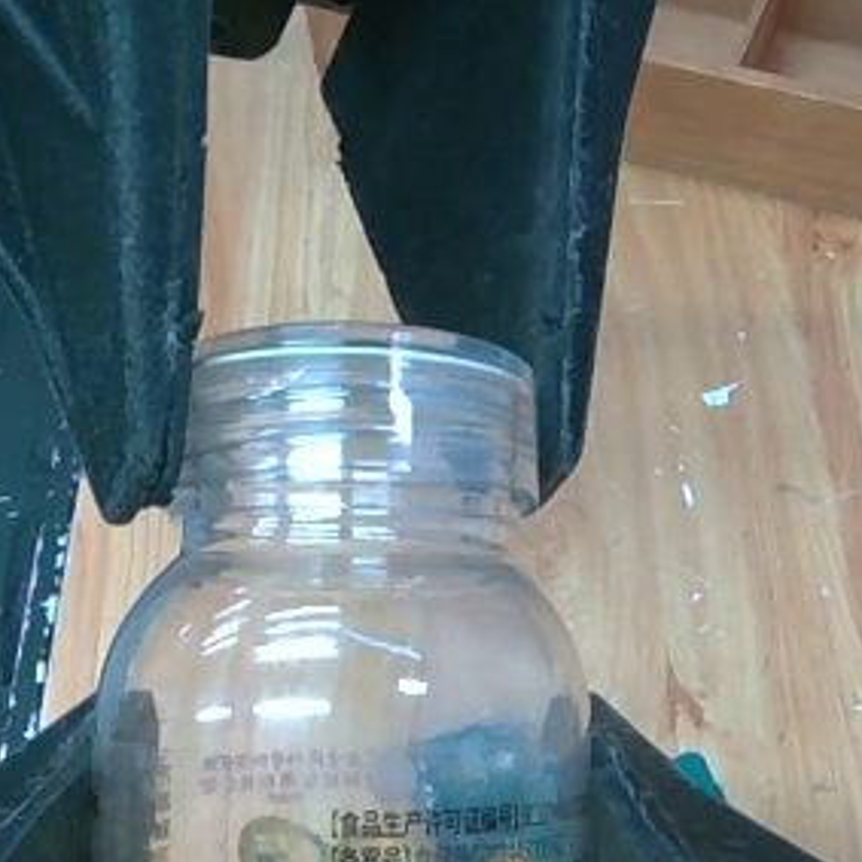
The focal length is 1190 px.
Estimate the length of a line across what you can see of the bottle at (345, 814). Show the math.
True size: about 4.6 cm
Edge pixels: (98, 814), (586, 814)
Size in pixels = 586 - 98 = 488 px
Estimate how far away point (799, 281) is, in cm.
43.2
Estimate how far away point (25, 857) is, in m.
0.10
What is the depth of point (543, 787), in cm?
10.6
